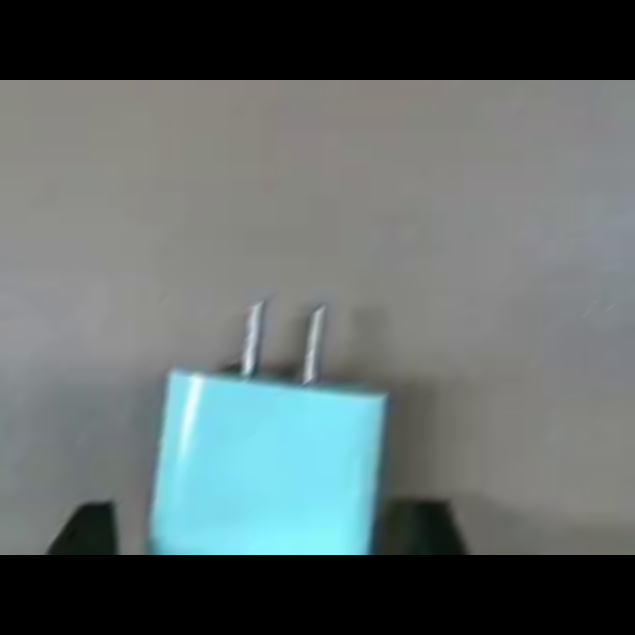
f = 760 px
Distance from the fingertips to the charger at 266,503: 2.1cm.
